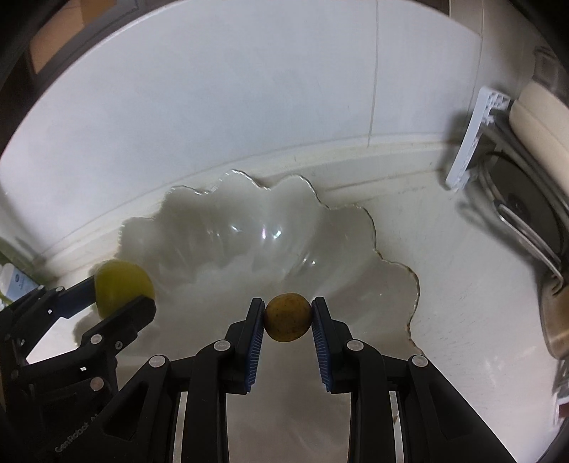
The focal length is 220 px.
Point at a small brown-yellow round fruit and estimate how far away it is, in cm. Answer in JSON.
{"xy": [288, 316], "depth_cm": 10.7}
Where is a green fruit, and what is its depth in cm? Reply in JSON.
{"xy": [119, 283], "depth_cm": 10.2}
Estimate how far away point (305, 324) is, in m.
0.11
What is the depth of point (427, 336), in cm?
16.2
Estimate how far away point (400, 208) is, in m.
0.25
